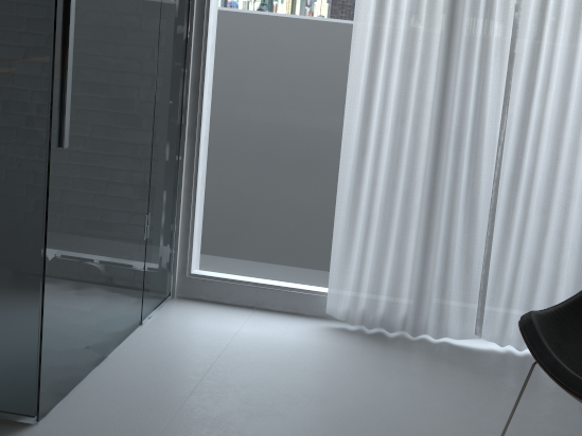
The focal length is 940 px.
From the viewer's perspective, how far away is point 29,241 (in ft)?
9.05

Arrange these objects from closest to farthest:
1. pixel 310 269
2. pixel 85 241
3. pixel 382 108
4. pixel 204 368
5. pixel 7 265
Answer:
1. pixel 7 265
2. pixel 85 241
3. pixel 204 368
4. pixel 382 108
5. pixel 310 269

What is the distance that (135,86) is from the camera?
3.25 metres

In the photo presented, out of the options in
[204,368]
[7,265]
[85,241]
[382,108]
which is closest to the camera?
[7,265]

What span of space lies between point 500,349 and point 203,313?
47.4 inches

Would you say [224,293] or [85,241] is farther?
[224,293]

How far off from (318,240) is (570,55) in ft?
4.16

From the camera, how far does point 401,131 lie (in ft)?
11.7

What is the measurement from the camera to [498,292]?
3647mm

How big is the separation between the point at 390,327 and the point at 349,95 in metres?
0.94

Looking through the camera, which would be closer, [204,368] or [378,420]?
[378,420]

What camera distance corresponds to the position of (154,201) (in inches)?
143

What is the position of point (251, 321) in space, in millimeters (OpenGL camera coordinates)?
(-154, -411, -3823)

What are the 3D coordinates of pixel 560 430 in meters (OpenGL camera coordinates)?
(0.88, -0.70, -3.08)

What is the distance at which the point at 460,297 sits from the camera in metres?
3.68

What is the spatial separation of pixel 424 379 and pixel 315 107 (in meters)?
1.16

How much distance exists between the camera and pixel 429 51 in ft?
11.5

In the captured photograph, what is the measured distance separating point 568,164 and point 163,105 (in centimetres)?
155

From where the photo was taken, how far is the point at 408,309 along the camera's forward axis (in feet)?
12.4

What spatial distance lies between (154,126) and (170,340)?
799 millimetres

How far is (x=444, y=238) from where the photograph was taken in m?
3.65

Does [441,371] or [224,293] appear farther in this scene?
[224,293]

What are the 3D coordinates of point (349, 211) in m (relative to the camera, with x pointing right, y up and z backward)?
(0.23, 0.03, -3.71)
